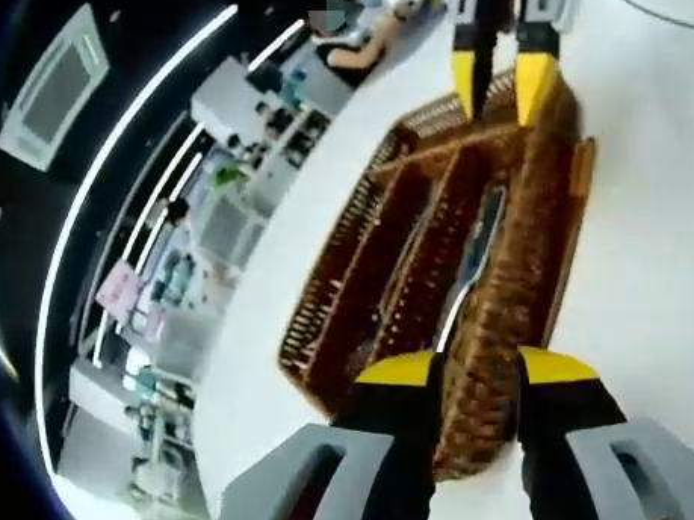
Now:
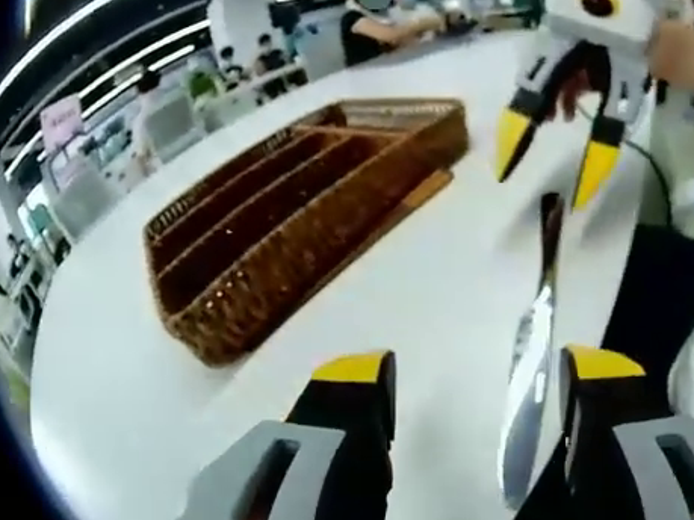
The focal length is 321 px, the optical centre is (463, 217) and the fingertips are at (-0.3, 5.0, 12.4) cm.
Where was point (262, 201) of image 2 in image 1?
[413, 276]
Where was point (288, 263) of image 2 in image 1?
[506, 333]
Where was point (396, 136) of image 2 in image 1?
[516, 127]
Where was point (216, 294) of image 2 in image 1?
[460, 417]
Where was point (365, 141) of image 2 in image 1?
[478, 149]
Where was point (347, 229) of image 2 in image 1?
[537, 257]
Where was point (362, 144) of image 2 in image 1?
[476, 153]
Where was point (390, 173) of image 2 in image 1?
[543, 170]
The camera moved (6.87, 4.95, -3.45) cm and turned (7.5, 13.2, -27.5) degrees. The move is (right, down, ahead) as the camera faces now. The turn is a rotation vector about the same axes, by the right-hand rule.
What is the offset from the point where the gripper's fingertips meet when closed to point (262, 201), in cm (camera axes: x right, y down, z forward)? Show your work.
Match in image 1: (413, 276)
Lens distortion: large, but it mostly cancels out here
With the camera's turn undone = (413, 276) rotated by (-7.5, -13.2, 27.5) degrees = (298, 273)
Shift in y = 273 - 201 = 72 px
Pixels from centre = 273 - 217 = 56 px
Depth = (focal length * move down - pixels from centre * move ahead) / shift = (321 * 4.95 - 56 * (-3.45)) / 72 = (1588.95 - (-193.2)) / 72 = 1782.15 / 72 = 24.8 cm
Right of the camera ≈ -18.2 cm
Down from the camera ≈ -1.4 cm
Offset = (right, down, depth) - fingertips = (-18.2, -1.4, 24.8) - (-0.3, 5.0, 12.4) = (-17.9, -6.4, 12.4) cm
If I closed now, would that point be between the fingertips? no
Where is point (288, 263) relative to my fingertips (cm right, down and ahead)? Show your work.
Match in image 1: (506, 333)
Lens distortion: large, but it mostly cancels out here
With the camera's turn undone = (506, 333) rotated by (-7.5, -13.2, 27.5) degrees = (361, 373)
Shift in y = 373 - 263 = 110 px
Pixels from centre = 373 - 217 = 156 px
Depth = (focal length * move down - pixels from centre * move ahead) / shift = (321 * 4.95 - 156 * (-3.45)) / 110 = (1588.95 - (-538.2)) / 110 = 2127.15 / 110 = 19.3 cm
Right of the camera ≈ -11.9 cm
Down from the camera ≈ 3.2 cm
Offset = (right, down, depth) - fingertips = (-11.9, 3.2, 19.3) - (-0.3, 5.0, 12.4) = (-11.6, -1.8, 6.9) cm
If I closed now, would that point be between the fingertips? no
